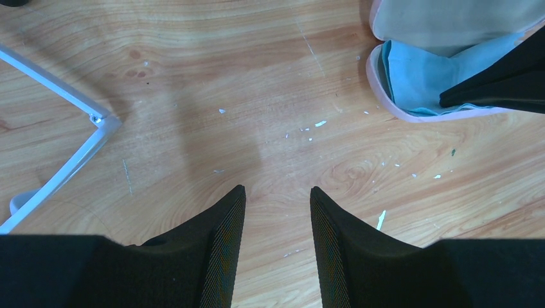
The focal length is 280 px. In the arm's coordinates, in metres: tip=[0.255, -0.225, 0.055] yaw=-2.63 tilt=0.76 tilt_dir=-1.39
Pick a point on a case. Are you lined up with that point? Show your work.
Case: pixel (411, 38)
Where the gripper would land if lowered straight down: (257, 173)
Error right in the image ≈ 0.110 m
Error up in the image ≈ 0.096 m
Image right, in the arm's axes = (cos(yaw), sin(yaw)) = (cos(-2.63), sin(-2.63)) = (-0.872, -0.490)
Image up, in the arm's axes = (-sin(yaw), cos(yaw)) = (0.490, -0.872)
Move = error right · image right + error up · image up = 0.110 · (-0.872, -0.490) + 0.096 · (0.490, -0.872) = (-0.049, -0.138) m
Goal = tip + move = (0.255, -0.225) + (-0.049, -0.138) = (0.206, -0.363) m
Distance to move = √((-0.049)² + (-0.138)²) = 0.146 m
Lined up (within 0.02 m)? 0.146 ≥ 0.02, so no
